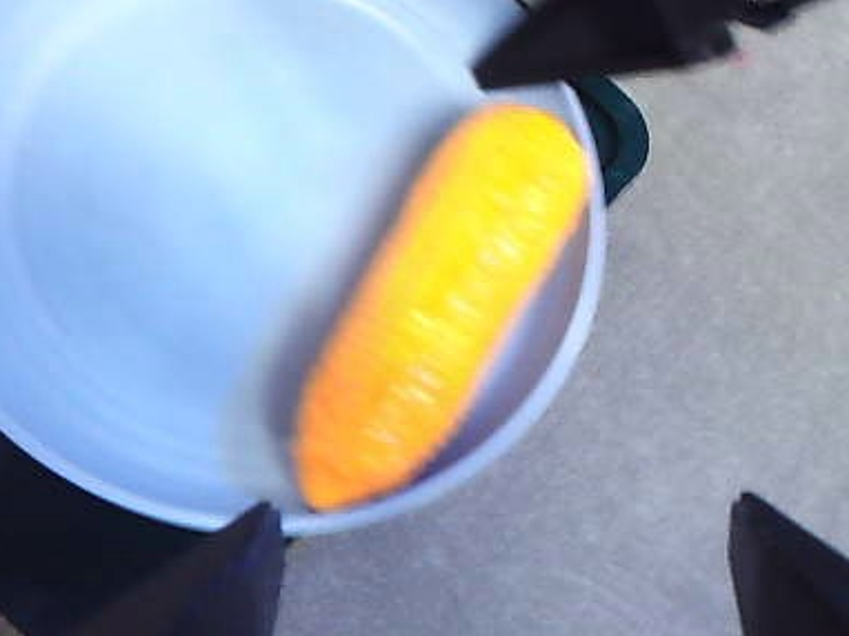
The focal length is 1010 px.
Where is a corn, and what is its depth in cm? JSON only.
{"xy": [438, 307], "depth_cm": 27.3}
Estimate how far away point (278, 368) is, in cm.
29.7
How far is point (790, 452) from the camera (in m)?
0.368
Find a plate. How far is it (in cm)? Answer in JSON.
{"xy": [118, 194], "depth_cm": 29.6}
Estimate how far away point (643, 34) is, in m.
0.277
